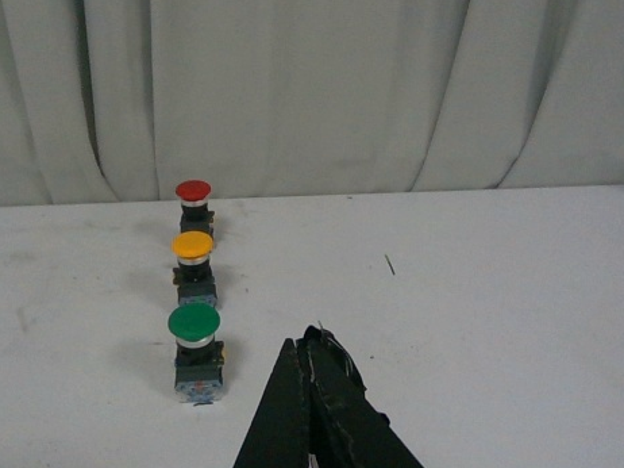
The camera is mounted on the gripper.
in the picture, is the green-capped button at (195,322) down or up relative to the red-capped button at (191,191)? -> Down.
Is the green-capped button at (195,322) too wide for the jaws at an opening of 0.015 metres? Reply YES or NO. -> YES.
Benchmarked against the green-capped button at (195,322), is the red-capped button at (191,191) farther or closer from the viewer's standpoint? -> Farther.
